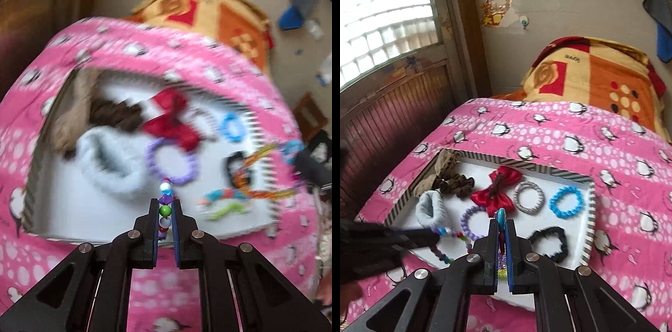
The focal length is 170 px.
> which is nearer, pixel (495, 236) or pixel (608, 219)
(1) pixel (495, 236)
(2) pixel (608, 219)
1
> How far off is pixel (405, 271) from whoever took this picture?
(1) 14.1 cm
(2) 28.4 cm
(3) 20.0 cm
3
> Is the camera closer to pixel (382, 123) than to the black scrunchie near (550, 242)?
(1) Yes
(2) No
2
